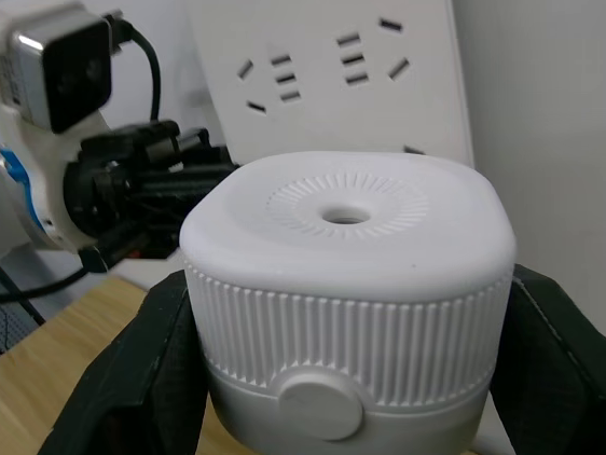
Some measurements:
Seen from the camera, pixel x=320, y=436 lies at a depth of 68 millimeters.
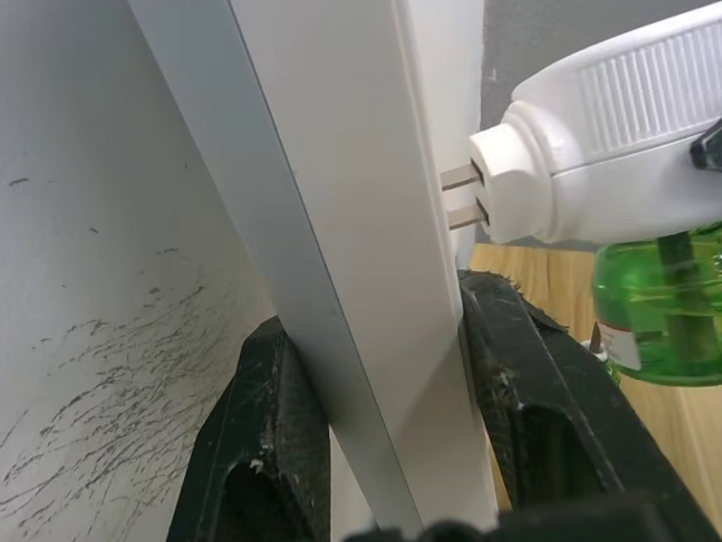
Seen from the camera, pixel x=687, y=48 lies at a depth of 85 millimeters.
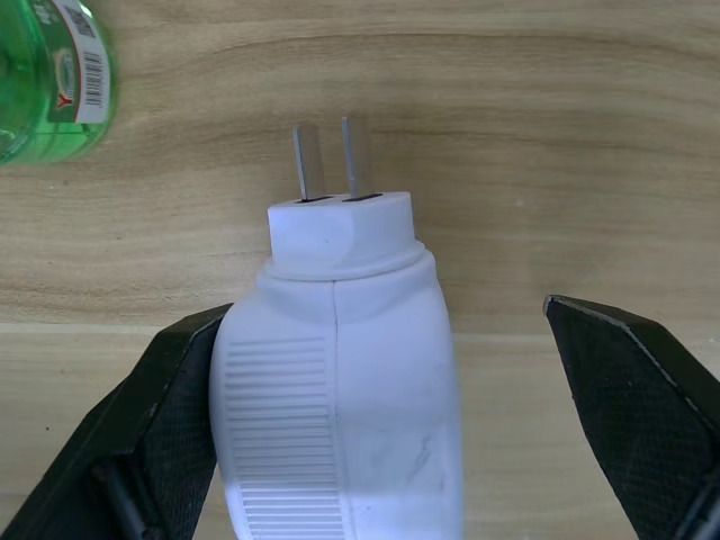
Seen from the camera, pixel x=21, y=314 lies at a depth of 128 millimeters.
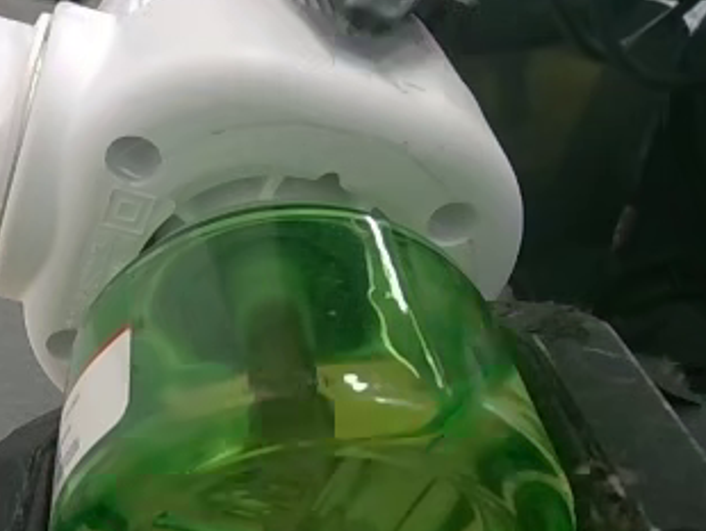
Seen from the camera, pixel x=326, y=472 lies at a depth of 68 millimeters.
